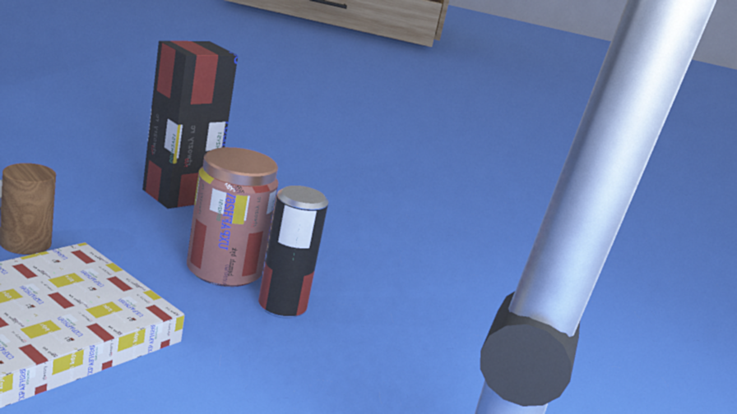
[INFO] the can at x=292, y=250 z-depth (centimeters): 83.9
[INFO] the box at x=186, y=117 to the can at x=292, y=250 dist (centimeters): 28.2
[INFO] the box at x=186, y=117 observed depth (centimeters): 102.3
